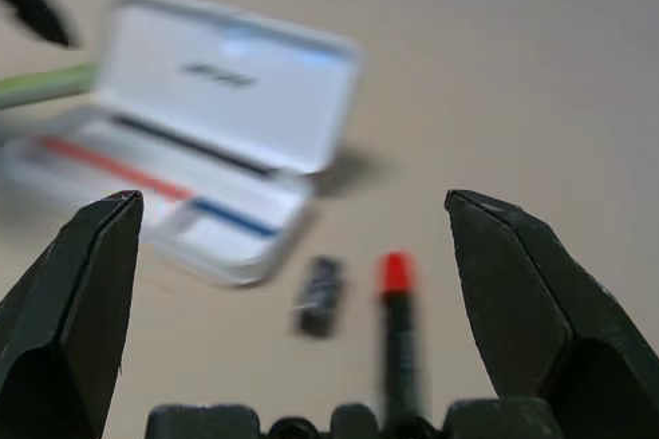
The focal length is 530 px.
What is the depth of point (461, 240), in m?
0.113
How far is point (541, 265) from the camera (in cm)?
8.7
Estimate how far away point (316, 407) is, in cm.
22.8
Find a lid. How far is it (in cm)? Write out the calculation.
Position in the image: (253, 86)
Opposite edges: (205, 145), (242, 11)
Span in pixels = √((242 - 205)² + (145 - 11)²) = 139 px
Physical span ≈ 9.2 cm
Distance = focal length · physical span / span in pixels = 530 · 9.2 / 139 = 35.1 cm
